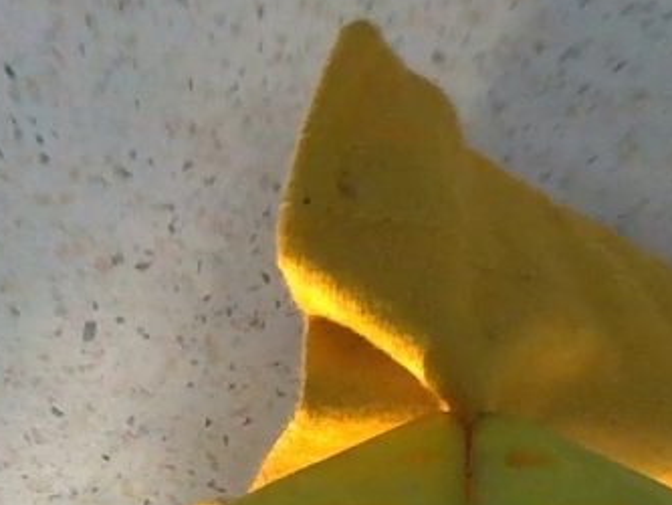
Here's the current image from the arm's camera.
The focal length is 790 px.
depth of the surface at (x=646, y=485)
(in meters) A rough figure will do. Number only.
0.07
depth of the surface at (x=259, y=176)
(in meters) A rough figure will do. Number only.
0.21
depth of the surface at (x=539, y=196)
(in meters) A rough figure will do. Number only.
0.21
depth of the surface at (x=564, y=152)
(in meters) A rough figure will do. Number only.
0.21
